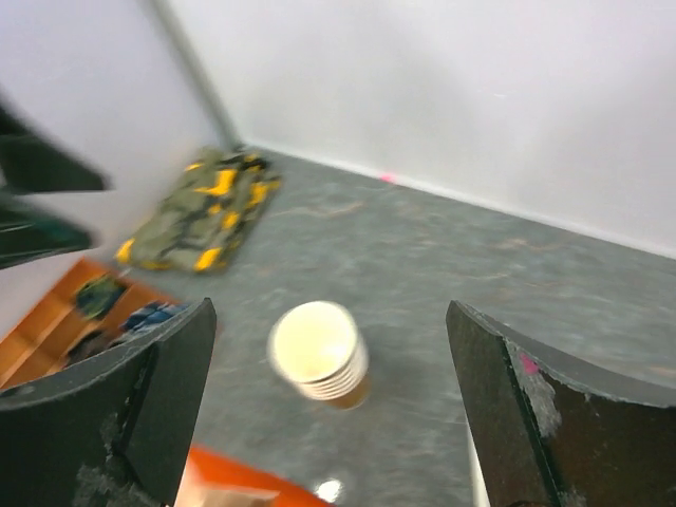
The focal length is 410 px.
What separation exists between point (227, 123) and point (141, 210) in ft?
0.897

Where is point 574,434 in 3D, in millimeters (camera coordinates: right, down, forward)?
(42, 32, 72)

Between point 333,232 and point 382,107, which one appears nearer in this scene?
point 382,107

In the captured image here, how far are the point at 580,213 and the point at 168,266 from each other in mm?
680

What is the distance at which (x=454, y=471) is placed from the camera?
0.464m

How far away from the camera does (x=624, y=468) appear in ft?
0.200

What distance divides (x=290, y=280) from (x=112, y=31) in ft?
1.733

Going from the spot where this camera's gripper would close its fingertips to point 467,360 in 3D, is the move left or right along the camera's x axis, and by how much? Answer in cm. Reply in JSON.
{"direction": "right", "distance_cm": 4.3}

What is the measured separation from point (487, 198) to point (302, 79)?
1.211 ft

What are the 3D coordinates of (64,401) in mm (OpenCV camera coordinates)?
(-45, 24, 68)

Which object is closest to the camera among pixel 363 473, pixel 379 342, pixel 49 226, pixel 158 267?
pixel 49 226

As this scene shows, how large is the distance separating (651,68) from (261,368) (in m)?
0.584

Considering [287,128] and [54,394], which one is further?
[287,128]

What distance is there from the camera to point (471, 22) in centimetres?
47.4

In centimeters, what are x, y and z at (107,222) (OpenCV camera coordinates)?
(-45.2, -6.3, 81.0)

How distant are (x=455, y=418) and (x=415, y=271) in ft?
0.723

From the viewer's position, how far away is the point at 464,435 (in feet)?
1.585

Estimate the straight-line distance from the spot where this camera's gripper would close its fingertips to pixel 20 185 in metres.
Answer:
0.311

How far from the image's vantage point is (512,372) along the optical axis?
97 mm

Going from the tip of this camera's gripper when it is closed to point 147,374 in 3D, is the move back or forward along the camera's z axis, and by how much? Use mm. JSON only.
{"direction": "back", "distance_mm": 53}

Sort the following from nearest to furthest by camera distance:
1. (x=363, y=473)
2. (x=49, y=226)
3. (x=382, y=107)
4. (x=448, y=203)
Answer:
1. (x=49, y=226)
2. (x=363, y=473)
3. (x=382, y=107)
4. (x=448, y=203)

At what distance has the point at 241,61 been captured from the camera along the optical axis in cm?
75.6

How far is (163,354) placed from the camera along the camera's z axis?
10.5cm

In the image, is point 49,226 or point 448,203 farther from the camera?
point 448,203

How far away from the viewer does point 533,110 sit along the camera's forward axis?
0.512 meters

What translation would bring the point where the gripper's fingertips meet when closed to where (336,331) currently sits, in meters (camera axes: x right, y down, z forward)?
(0.002, 0.059, 0.279)

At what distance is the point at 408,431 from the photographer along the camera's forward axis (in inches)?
19.75
